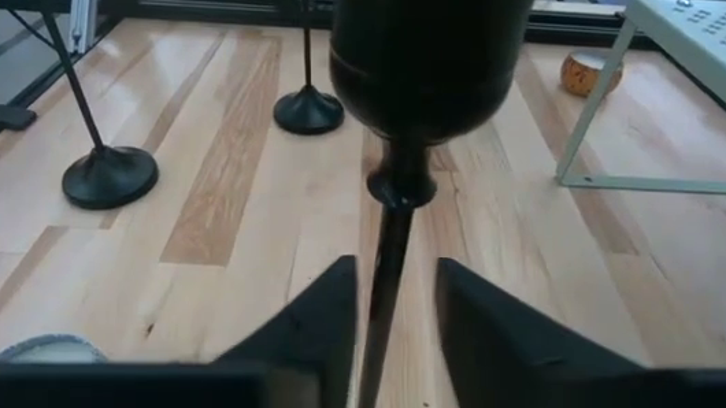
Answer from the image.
Prompt: Need depth of point 452,344 from the camera. Answer in cm. A rough figure will do.
Response: It's roughly 9 centimetres from the lens.

Prompt: Which of point 611,29 and point 715,304 is at the greater distance from the camera?
Response: Point 611,29 is deeper.

Prompt: Looking at this photo, what's the depth of point 399,159? Answer in cm. A rough figure will do.
Response: Somewhere near 6 centimetres.

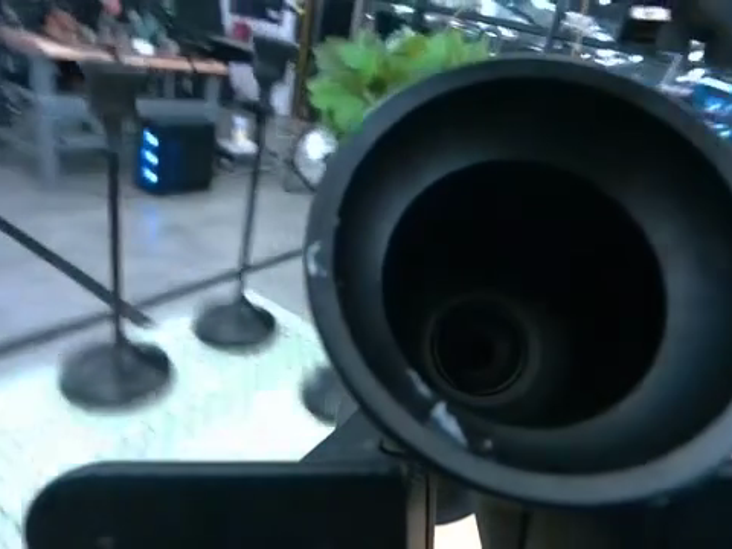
Prompt: Need depth of point 25,317 from the camera. Answer in cm. A rough figure will do.
Response: It's roughly 217 centimetres from the lens.

Prompt: Which of point 63,270 and point 261,333 is at the greater distance from the camera?
Response: Point 63,270 is deeper.

Prompt: Looking at this photo, what's the depth of point 11,353? Answer in cm. A rough figure will do.
Response: Somewhere near 196 centimetres.

